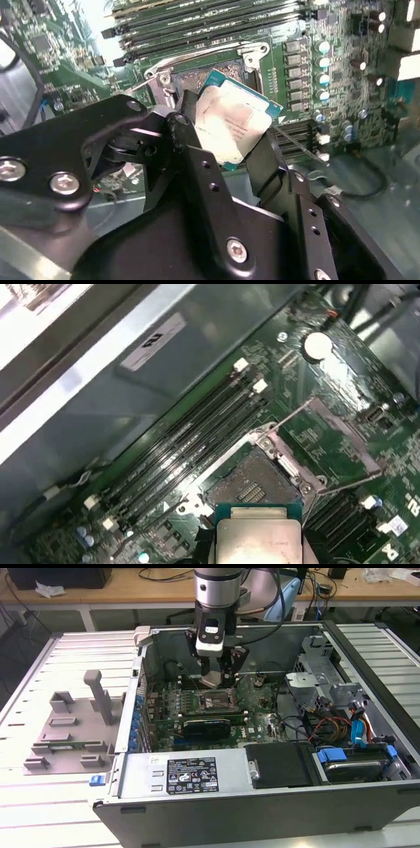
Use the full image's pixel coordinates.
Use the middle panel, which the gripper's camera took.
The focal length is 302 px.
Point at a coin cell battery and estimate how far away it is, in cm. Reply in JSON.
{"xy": [318, 343], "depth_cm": 22.6}
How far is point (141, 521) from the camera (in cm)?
23.4
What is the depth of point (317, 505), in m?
0.23
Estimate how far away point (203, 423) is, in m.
0.23
